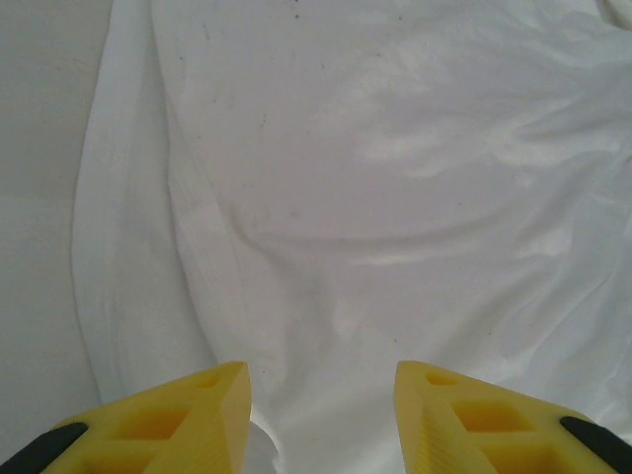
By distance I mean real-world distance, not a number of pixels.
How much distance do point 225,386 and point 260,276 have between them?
0.125 m

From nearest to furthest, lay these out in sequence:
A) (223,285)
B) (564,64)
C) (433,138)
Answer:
(223,285) → (433,138) → (564,64)

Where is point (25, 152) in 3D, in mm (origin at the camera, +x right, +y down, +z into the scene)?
(-126, -36, 166)

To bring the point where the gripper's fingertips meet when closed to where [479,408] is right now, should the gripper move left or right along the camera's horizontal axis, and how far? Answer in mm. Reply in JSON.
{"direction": "right", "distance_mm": 29}

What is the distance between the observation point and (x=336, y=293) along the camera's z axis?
0.715 ft

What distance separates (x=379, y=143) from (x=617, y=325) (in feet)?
0.874

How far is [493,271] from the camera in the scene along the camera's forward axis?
27.5 cm

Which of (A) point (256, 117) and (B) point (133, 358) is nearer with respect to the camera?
(B) point (133, 358)

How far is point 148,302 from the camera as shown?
0.580 ft

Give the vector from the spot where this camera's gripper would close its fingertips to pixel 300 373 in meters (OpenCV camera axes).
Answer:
(-0.010, 0.036, 0.108)

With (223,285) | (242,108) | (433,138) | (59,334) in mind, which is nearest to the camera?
(59,334)

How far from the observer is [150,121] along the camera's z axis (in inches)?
7.54

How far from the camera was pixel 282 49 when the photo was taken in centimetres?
23.3

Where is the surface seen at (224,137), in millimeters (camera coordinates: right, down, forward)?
(-49, -53, 207)

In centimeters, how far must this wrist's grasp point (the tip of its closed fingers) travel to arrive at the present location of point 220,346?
10.6

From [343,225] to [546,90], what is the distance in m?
0.257

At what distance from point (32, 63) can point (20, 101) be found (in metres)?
0.019

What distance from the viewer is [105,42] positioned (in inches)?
7.44

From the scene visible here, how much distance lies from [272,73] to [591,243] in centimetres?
30.2

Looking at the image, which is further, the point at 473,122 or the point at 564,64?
the point at 564,64

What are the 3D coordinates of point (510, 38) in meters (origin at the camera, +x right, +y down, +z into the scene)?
(0.169, -0.173, 0.336)

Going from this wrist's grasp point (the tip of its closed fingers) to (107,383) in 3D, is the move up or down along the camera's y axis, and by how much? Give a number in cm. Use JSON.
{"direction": "down", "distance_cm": 2.8}

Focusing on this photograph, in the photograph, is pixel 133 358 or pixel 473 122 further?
pixel 473 122

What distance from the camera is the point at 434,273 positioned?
0.252 metres

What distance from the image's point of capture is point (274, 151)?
0.218 metres

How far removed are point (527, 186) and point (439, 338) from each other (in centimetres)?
15.4

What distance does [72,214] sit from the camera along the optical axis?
0.170m
